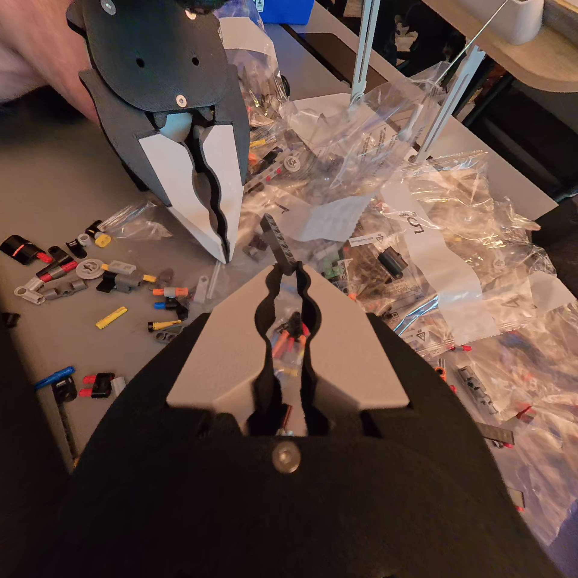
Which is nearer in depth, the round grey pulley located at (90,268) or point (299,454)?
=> point (299,454)
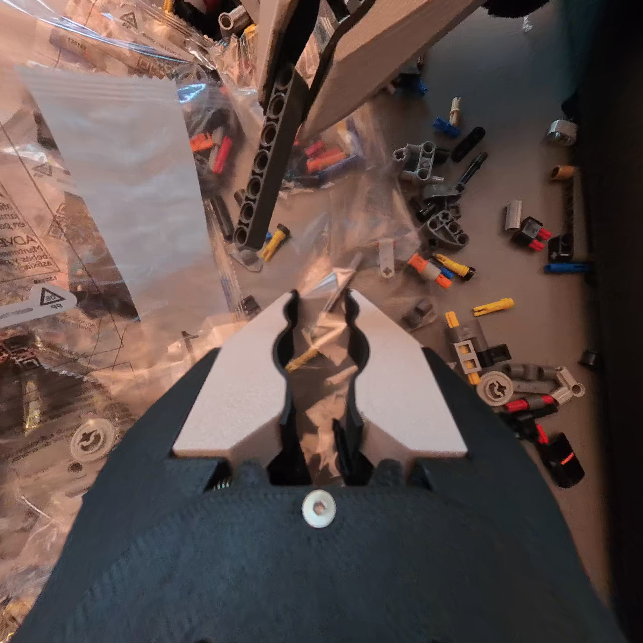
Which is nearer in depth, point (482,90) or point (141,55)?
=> point (141,55)
